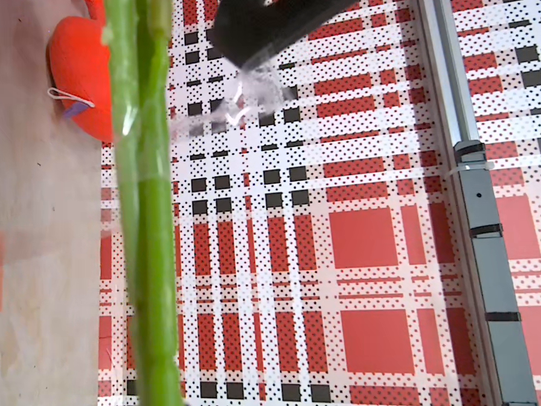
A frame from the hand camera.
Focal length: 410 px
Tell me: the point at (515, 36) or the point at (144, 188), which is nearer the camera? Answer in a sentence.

Of the point at (515, 36) and the point at (144, 188), the lower depth value goes to the point at (144, 188).

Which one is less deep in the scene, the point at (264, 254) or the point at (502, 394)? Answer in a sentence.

From the camera's viewpoint, the closer of the point at (264, 254) and the point at (502, 394) is the point at (502, 394).

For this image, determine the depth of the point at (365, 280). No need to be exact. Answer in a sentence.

The estimated depth of the point at (365, 280) from the camera is 544 mm.

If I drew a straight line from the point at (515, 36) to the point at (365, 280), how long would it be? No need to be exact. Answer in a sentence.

Measured point to point, the point at (515, 36) and the point at (365, 280) are 340 mm apart.

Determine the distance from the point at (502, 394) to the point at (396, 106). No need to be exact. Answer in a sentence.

The actual distance between the point at (502, 394) and the point at (396, 106) is close to 322 mm.

